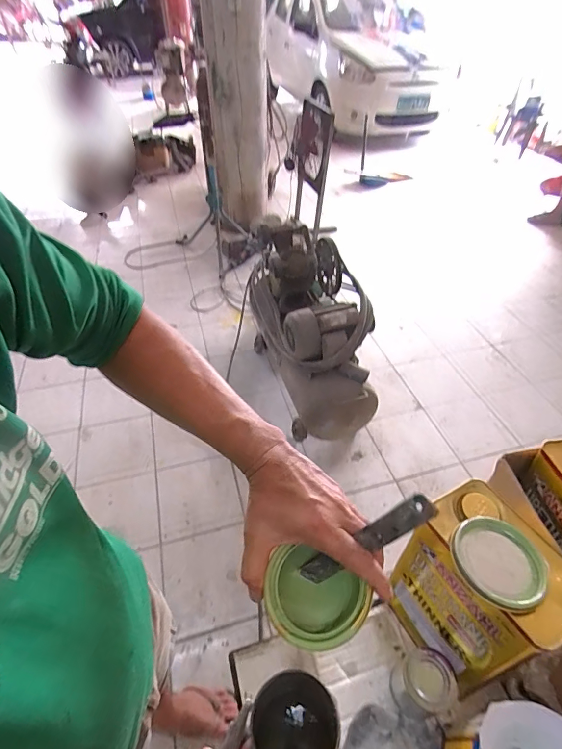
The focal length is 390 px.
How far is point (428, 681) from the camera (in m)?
0.48
